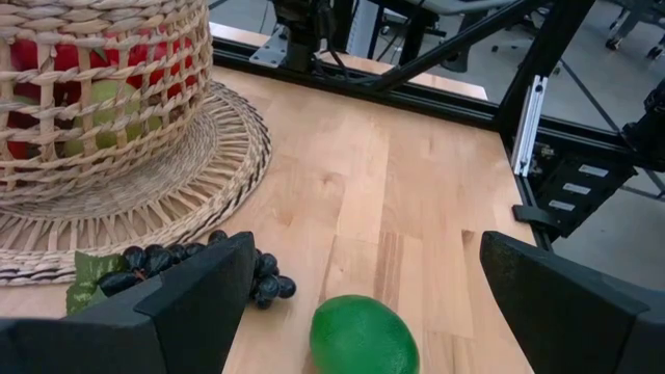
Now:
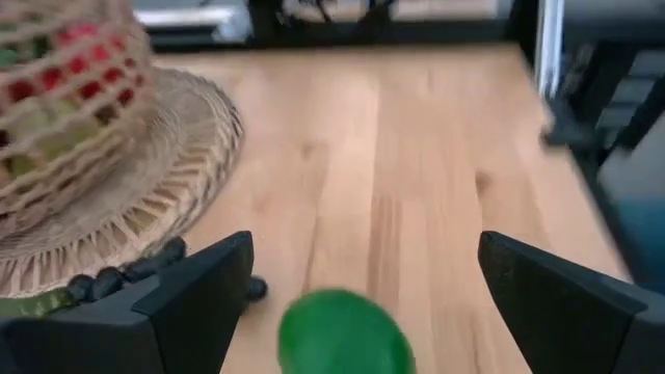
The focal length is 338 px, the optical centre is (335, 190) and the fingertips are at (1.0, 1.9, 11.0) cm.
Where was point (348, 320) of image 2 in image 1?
[374, 321]
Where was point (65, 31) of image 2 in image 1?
[178, 42]
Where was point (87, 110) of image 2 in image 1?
[168, 106]
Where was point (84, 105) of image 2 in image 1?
[167, 102]
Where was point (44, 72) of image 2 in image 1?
[155, 71]
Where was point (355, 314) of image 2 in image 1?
[380, 317]
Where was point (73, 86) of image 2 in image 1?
[165, 85]
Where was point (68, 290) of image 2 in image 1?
[124, 257]
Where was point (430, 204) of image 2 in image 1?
[426, 244]
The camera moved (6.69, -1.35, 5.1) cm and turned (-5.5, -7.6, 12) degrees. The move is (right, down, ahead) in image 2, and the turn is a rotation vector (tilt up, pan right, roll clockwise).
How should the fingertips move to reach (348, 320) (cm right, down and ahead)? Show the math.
In image 1: (374, 321)
Lens distortion: small
With the camera's turn undone = (374, 321) rotated by (5.5, 7.6, -12) degrees = (441, 273)
Disparity in x = 441 − 348 = 93 px
Pixels from centre = 441 − 335 = 106 px
Depth = (focal length × move right − pixels from centre × move ahead) / disparity = (338 × 6.69 − 106 × 5.1) / 93 = (2261.22 − 540.6) / 93 = 1720.62 / 93 = 18.5 cm
Right of the camera = (x − centre x) × depth / focal length = (348 − 335) × 18.5 / 338 = 0.7 cm
Down from the camera = (y − centre y) × depth / focal length = (320 − 190) × 18.5 / 338 = 7.1 cm
Offset = (right, down, depth) − fingertips = (0.7, 7.1, 18.5) − (1.0, 1.9, 11.0) = (-0.3, 5.2, 7.5) cm
Between the fingers? no
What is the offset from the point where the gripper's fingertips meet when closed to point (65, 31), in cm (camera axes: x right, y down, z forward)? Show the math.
In image 1: (178, 42)
Lens distortion: small
With the camera's turn undone = (178, 42) rotated by (5.5, 7.6, -12) degrees = (195, 43)
Disparity in x = 195 − 65 = 130 px
Pixels from centre = 195 − 335 = -140 px
Depth = (focal length × move right − pixels from centre × move ahead) / disparity = (338 × 6.69 − (-140) × 5.1) / 130 = (2261.22 − (-714)) / 130 = 2975.22 / 130 = 22.9 cm
Right of the camera ≈ -18.5 cm
Down from the camera ≈ -10.9 cm
Offset = (right, down, depth) − fingertips = (-18.5, -10.9, 22.9) − (1.0, 1.9, 11.0) = (-19.5, -12.8, 11.9) cm
Between the fingers? no
